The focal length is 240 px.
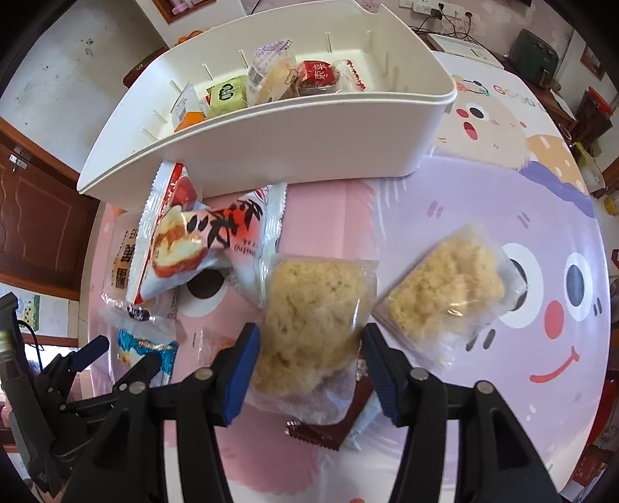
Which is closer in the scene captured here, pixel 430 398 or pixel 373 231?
pixel 430 398

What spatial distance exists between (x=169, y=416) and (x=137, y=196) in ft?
0.599

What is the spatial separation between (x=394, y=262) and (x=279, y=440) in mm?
154

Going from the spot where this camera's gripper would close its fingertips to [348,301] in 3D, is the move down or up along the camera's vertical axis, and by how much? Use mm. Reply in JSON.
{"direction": "up", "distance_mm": 18}

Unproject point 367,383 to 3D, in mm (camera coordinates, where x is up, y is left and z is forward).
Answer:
(-68, -34, 124)

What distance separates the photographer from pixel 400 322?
0.123 metres

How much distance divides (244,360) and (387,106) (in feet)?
0.430

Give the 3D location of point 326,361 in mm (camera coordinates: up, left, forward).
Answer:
(-48, -8, 111)

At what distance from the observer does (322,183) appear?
174 mm

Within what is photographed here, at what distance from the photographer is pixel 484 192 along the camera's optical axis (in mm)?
149

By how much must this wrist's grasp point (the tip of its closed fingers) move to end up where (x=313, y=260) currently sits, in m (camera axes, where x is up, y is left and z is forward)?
(0.039, -0.001, 0.004)

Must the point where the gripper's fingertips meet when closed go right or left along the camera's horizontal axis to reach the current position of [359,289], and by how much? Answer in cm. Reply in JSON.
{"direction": "right", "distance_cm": 2.5}

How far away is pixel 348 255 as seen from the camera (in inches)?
6.28

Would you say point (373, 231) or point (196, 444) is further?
point (373, 231)

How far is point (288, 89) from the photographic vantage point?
0.168 meters

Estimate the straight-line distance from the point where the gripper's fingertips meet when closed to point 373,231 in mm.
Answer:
81

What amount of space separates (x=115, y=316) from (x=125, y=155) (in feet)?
0.589

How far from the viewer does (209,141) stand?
4.44 inches

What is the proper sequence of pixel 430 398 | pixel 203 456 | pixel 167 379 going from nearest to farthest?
pixel 203 456, pixel 430 398, pixel 167 379

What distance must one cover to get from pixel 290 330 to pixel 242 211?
0.234 ft

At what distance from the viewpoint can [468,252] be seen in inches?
4.50

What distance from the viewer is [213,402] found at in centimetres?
6.5

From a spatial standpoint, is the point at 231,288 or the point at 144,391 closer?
the point at 144,391

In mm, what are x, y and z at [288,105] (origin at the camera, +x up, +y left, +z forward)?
(76, 10, 94)

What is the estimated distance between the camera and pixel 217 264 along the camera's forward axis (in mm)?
128

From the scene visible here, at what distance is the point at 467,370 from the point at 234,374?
149mm

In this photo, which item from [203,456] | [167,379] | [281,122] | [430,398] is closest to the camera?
[203,456]
